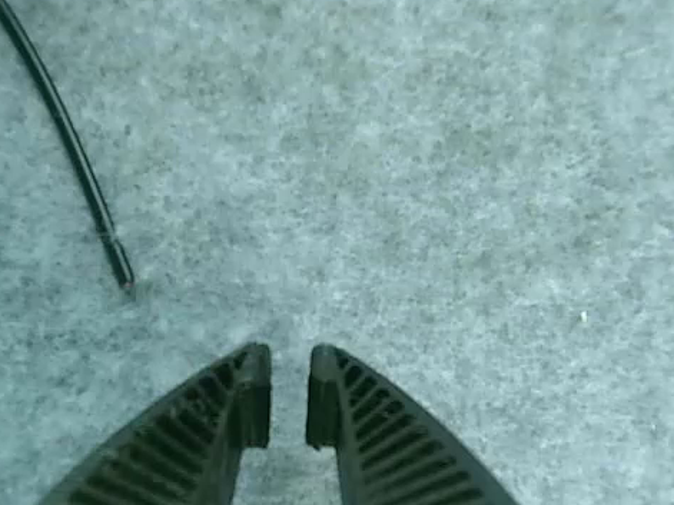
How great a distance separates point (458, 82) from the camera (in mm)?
143

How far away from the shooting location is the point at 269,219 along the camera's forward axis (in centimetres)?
13.8

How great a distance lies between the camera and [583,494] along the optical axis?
13.9cm

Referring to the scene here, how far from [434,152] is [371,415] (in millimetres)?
64

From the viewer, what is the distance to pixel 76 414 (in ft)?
0.429

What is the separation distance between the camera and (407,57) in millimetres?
142

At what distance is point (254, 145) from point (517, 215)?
60 mm

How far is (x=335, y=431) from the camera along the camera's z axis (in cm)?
11.0

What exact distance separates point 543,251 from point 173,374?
0.083 m

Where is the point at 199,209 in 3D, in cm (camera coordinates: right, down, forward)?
(-2.9, -0.9, 13.7)

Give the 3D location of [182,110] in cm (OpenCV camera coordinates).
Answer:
(-3.3, -3.1, 13.8)

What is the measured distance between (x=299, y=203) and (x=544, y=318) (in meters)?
0.059

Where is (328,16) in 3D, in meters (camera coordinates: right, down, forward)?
(-0.002, -0.052, 0.141)

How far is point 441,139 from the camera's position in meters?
0.142

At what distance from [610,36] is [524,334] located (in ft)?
0.230

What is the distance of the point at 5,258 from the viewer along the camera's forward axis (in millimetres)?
133

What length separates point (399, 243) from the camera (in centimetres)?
14.0

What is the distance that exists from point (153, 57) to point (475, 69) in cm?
7.1
